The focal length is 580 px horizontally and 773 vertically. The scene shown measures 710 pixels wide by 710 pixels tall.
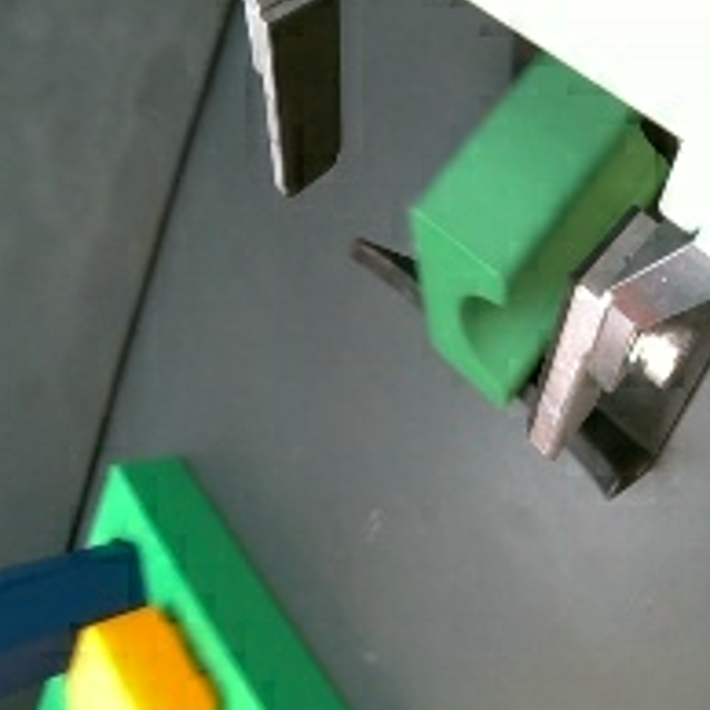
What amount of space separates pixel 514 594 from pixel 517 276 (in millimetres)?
149

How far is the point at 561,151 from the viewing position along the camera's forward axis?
16.8 centimetres

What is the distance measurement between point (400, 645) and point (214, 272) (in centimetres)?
21.9

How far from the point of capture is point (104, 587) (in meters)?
0.329

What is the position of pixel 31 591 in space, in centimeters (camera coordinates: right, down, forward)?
(-16.9, 9.3, 30.1)

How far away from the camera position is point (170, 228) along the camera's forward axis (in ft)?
1.388

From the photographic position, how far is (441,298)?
19.1 cm

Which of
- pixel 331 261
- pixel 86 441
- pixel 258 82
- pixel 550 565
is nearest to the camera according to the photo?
pixel 550 565

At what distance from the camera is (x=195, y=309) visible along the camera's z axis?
405mm

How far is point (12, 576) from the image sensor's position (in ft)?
0.985

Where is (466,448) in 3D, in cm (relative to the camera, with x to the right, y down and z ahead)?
(5.5, 3.5, 28.1)

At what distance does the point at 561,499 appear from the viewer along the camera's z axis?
252mm

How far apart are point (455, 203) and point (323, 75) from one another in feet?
0.152

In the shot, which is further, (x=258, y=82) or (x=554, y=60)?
(x=258, y=82)

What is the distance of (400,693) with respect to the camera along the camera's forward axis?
0.298 metres

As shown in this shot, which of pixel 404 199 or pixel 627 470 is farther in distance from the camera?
pixel 404 199

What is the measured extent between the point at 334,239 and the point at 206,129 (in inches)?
5.17

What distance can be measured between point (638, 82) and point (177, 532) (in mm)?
337

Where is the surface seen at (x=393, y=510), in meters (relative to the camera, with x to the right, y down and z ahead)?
(0.021, 0.063, 0.304)

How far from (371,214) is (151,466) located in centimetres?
19.7

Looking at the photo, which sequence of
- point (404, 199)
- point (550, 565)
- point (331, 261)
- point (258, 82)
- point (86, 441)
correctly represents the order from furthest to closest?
point (86, 441) → point (258, 82) → point (331, 261) → point (404, 199) → point (550, 565)

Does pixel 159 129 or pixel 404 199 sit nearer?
pixel 404 199

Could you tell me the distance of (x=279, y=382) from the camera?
0.356 m
